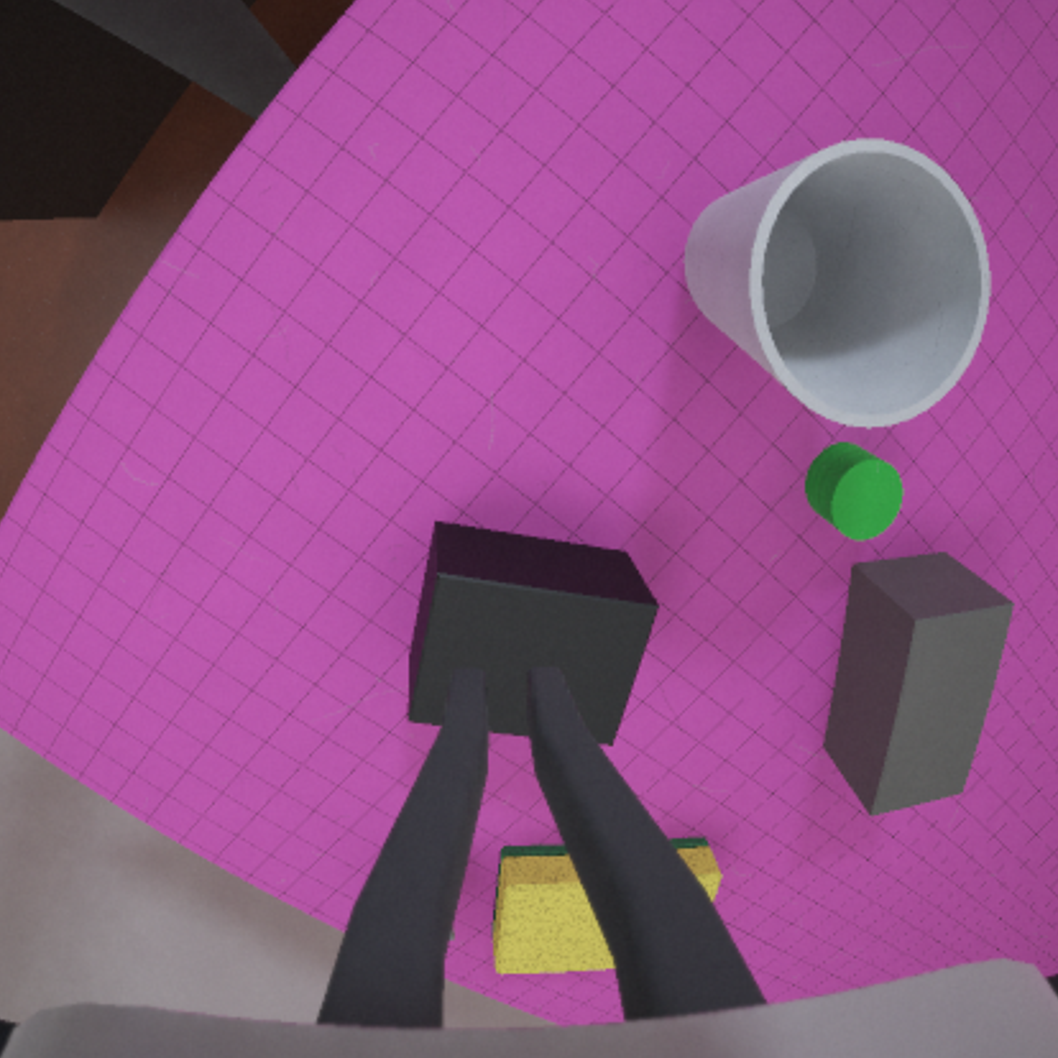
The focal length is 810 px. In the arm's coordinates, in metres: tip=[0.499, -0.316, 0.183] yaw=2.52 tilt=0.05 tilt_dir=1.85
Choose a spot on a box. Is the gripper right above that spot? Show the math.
Box: pixel (527, 622)
Spot straight below the gripper: (470, 494)
Gap right in the image ≈ 0.015 m
Gap up in the image ≈ -0.024 m
Image right, in the arm's axes = (cos(yaw), sin(yaw)) = (cos(2.52), sin(2.52)) = (-0.813, 0.582)
Image up, in the arm's axes = (-sin(yaw), cos(yaw)) = (-0.582, -0.813)
Move = gap right × image right + gap up × image up = 0.015 × (-0.813, 0.582) + (-0.024) × (-0.582, -0.813) = (0.002, 0.028) m
Goal = tip + move = (0.499, -0.316) + (0.002, 0.028) = (0.501, -0.288) m
Length of the move = √(0.002² + 0.028²) = 0.028 m
Lined up (within 0.02 m)? 0.028 ≥ 0.02, so no
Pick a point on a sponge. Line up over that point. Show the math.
Sponge: pixel (558, 908)
Spot straight below the gripper: (470, 494)
Gap right in the image ≈ 0.036 m
Gap up in the image ≈ -0.169 m
Image right, in the arm's axes = (cos(yaw), sin(yaw)) = (cos(2.52), sin(2.52)) = (-0.813, 0.582)
Image up, in the arm's axes = (-sin(yaw), cos(yaw)) = (-0.582, -0.813)
Move = gap right × image right + gap up × image up = 0.036 × (-0.813, 0.582) + (-0.169) × (-0.582, -0.813) = (0.069, 0.158) m
Goal = tip + move = (0.499, -0.316) + (0.069, 0.158) = (0.568, -0.158) m
Length of the move = √(0.069² + 0.158²) = 0.172 m
Lined up already (within 0.02 m)? 0.172 ≥ 0.02, so no
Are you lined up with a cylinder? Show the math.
Cylinder: pixel (854, 489)
Spot straight below the gripper: (470, 494)
Gap right in the image ≈ 0.128 m
Gap up in the image ≈ 0.008 m
Image right, in the arm's axes = (cos(yaw), sin(yaw)) = (cos(2.52), sin(2.52)) = (-0.813, 0.582)
Image up, in the arm's axes = (-sin(yaw), cos(yaw)) = (-0.582, -0.813)
Move = gap right × image right + gap up × image up = 0.128 × (-0.813, 0.582) + 0.008 × (-0.582, -0.813) = (-0.109, 0.068) m
Goal = tip + move = (0.499, -0.316) + (-0.109, 0.068) = (0.390, -0.248) m
Length of the move = √((-0.109)² + 0.068²) = 0.128 m
Lined up (within 0.02 m)? 0.128 ≥ 0.02, so no
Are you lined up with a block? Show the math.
Block: pixel (913, 678)
Spot straight below the gripper: (470, 494)
Gap right in the image ≈ 0.151 m
Gap up in the image ≈ -0.051 m
Image right, in the arm's axes = (cos(yaw), sin(yaw)) = (cos(2.52), sin(2.52)) = (-0.813, 0.582)
Image up, in the arm's axes = (-sin(yaw), cos(yaw)) = (-0.582, -0.813)
Move = gap right × image right + gap up × image up = 0.151 × (-0.813, 0.582) + (-0.051) × (-0.582, -0.813) = (-0.093, 0.129) m
Goal = tip + move = (0.499, -0.316) + (-0.093, 0.129) = (0.406, -0.187) m
Length of the move = √((-0.093)² + 0.129²) = 0.159 m
Lined up (within 0.02 m)? 0.159 ≥ 0.02, so no
